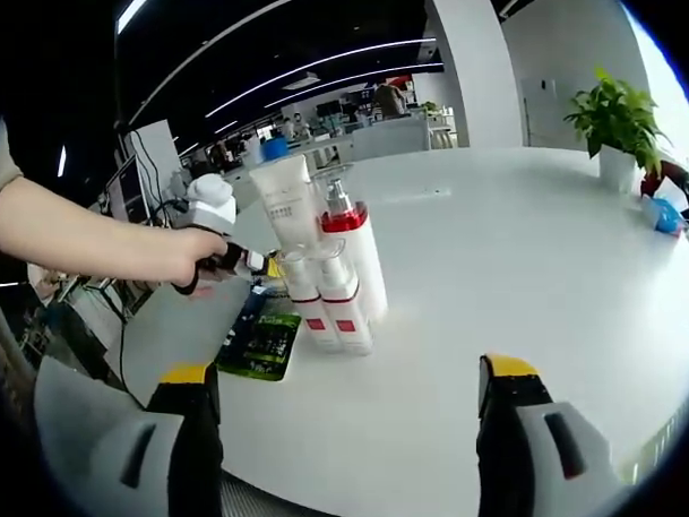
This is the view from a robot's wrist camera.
Compared with the dark green packet near (259, 337), is the white tube near (284, 201) closer to the camera? -> yes
Who's closer to the camera, the red collar near (346, 221) or pixel (325, 93)? -> the red collar near (346, 221)
Give the depth of pixel (424, 218) relative to the camera. -> approx. 42.9 centimetres
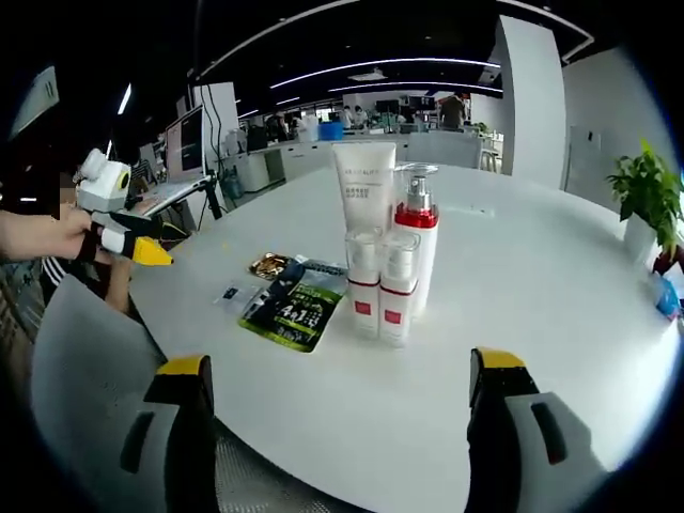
Compared with the green-black sachet near (286, 308), is the red-collared pump bottle near (426, 248) closer to the camera? -> yes
Who's closer to the camera, the gold sachet near (267, 263) or pixel (168, 181)? -> the gold sachet near (267, 263)
Give the depth of the tall white tube near (363, 198) relative to the camera. -> approx. 20.2 centimetres
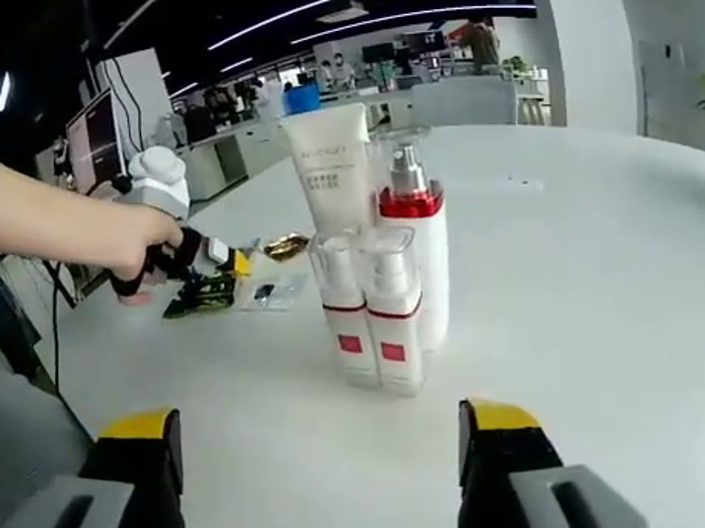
Compared with the white tube near (330, 168), is pixel (501, 86) closer to the camera? -> no
Who's closer to the camera, pixel (175, 203) or pixel (449, 49)? -> pixel (175, 203)
Give the depth of pixel (527, 375) relative to the camera. -> approx. 20.4 centimetres
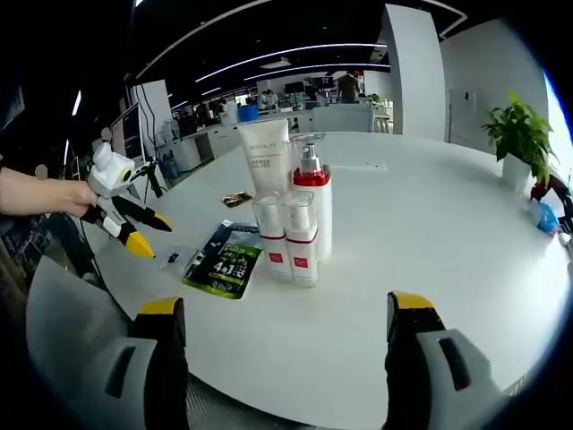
Compared with the white tube near (266, 160), is the pack near (224, 260) closer to the camera? -> no
Who's closer to the camera, pixel (254, 362) or the round white table near (430, 224)? -> pixel (254, 362)
Give the depth of pixel (299, 300) relative to the camera. -> approx. 20.8 centimetres
